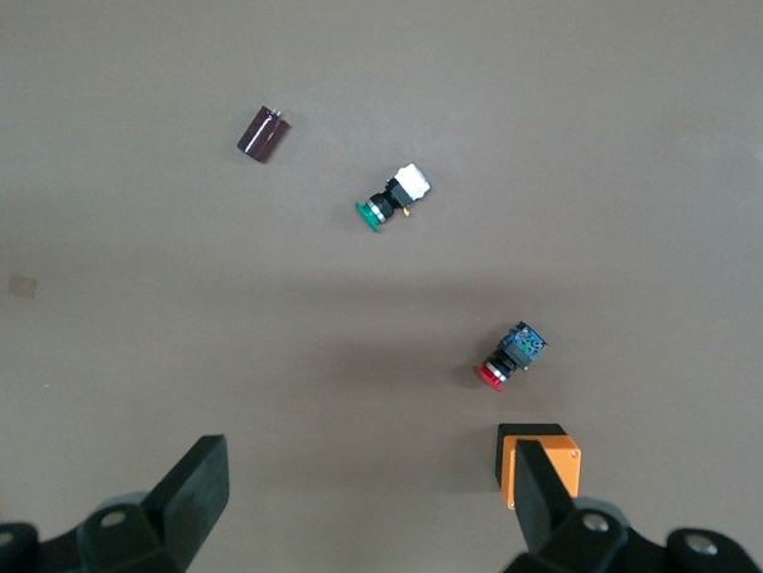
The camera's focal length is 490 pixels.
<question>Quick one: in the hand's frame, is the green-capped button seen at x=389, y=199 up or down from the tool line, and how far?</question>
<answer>94 millimetres up.</answer>
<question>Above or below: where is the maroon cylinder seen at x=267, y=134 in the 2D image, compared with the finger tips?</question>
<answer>Above.</answer>
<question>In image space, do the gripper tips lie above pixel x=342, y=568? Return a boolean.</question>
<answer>True.</answer>
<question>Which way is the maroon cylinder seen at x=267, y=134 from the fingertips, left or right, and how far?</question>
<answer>131 millimetres left.</answer>
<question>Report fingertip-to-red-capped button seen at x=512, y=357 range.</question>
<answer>Approx. 403 millimetres.</answer>
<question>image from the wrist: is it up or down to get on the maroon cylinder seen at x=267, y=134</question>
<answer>Up.</answer>
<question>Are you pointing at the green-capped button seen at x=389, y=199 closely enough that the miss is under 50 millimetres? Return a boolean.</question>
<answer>False</answer>
